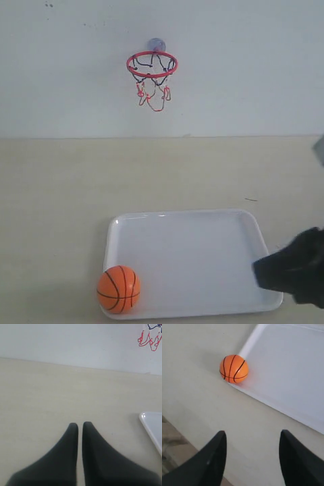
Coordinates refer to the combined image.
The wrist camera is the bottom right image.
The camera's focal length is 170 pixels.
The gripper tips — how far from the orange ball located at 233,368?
219 mm
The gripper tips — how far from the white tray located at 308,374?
244 mm
